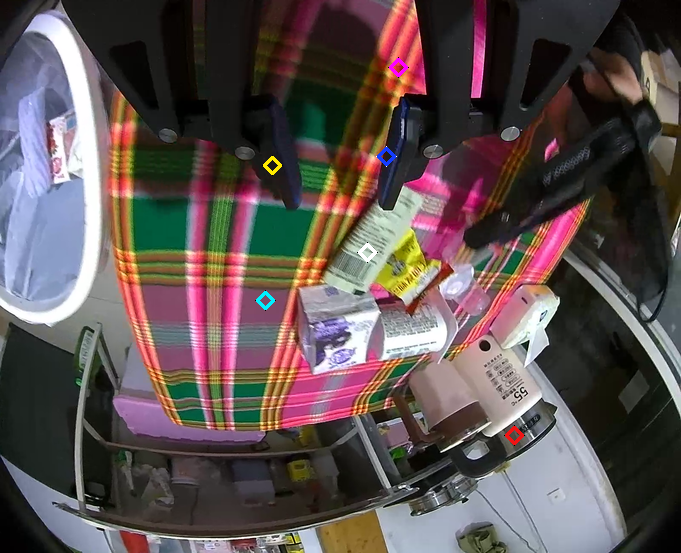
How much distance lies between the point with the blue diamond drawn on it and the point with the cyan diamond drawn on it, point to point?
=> roughly 5.4 inches
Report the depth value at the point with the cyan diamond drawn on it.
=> roughly 7.3 inches
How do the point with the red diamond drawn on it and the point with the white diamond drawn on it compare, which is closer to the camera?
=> the point with the white diamond drawn on it
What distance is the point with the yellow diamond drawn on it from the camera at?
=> roughly 3.3 inches
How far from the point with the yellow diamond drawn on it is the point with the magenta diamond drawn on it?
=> roughly 3.9 inches
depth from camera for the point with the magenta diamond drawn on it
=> roughly 4.5 inches
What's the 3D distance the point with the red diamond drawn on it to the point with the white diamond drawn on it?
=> roughly 15.3 inches
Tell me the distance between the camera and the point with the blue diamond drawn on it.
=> roughly 3.6 inches
